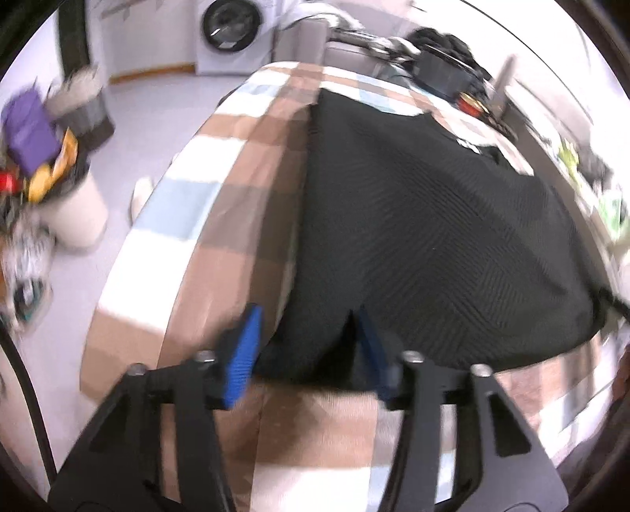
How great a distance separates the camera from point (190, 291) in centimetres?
15.6

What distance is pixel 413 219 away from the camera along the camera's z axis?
0.707 feet

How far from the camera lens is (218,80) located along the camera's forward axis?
1.679 metres

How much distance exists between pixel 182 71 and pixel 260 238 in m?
2.793

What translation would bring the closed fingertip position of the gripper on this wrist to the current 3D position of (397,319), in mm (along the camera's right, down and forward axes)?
(63, 14, 29)

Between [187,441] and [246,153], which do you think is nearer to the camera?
[187,441]

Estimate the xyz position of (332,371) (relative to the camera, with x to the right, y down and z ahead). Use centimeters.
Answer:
(1.5, 7.4, 13.4)

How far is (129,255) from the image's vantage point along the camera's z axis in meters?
0.159

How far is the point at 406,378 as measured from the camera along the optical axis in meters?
0.074

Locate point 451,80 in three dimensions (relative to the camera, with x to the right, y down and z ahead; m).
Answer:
(0.676, -0.800, 0.789)

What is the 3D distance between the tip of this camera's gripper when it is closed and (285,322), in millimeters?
20

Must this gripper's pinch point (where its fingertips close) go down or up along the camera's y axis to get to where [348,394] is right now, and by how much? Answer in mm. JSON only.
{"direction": "down", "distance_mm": 53}

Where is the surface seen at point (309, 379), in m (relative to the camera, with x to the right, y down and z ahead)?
(0.001, 0.077, 0.130)

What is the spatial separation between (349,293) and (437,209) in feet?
0.477

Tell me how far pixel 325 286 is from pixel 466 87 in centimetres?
122.0

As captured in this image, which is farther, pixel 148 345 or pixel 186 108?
pixel 186 108

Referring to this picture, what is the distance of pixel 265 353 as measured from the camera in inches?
5.30

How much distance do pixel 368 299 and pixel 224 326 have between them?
100 mm

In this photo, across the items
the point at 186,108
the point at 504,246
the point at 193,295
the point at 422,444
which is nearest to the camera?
the point at 422,444

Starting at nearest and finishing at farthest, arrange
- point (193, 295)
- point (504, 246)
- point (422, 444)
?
point (422, 444) < point (193, 295) < point (504, 246)

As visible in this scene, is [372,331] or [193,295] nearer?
[372,331]

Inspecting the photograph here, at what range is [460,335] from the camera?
15.6cm

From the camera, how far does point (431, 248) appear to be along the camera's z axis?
19.9 cm

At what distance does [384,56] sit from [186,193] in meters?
1.836

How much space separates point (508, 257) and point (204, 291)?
308mm

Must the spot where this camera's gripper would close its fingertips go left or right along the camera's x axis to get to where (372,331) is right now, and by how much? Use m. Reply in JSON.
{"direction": "right", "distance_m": 0.030}

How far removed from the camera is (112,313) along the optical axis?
0.435ft
